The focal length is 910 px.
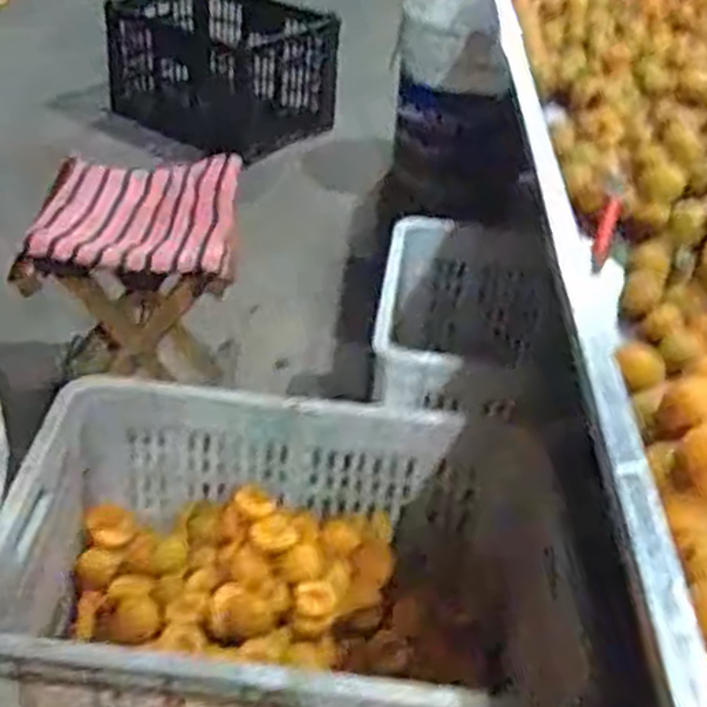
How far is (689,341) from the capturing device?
88.6 centimetres

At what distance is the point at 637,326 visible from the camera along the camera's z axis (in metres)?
0.942

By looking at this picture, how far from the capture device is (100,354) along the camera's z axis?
1.409m

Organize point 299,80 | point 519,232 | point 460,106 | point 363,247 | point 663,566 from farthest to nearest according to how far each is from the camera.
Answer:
point 299,80
point 460,106
point 363,247
point 519,232
point 663,566

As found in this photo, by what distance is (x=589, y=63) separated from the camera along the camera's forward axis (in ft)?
4.851

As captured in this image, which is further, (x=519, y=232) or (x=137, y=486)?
(x=519, y=232)

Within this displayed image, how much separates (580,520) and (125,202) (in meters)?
0.709

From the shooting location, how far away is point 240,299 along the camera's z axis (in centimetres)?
162.5

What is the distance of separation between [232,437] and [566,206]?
462 mm

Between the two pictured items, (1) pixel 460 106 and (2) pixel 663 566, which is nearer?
(2) pixel 663 566

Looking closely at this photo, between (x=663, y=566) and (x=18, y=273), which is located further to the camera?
(x=18, y=273)

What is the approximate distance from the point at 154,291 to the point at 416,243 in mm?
398

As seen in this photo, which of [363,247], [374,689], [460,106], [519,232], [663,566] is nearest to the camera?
[663,566]

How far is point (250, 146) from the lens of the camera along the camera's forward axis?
2242 millimetres

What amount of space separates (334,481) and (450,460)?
0.471 feet

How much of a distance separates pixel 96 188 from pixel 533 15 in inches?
37.97

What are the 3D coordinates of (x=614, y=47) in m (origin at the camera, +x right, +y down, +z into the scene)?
(0.415, -0.490, 1.479)

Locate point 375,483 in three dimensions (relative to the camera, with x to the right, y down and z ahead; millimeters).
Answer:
(24, 148, 1045)

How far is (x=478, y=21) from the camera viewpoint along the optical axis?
1.800 metres

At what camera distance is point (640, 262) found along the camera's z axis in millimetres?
983

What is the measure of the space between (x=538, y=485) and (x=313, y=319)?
653 millimetres

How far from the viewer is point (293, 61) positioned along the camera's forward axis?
2.139 metres

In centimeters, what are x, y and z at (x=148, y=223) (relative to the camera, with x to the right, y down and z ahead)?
(-27.1, -17.3, 117.9)
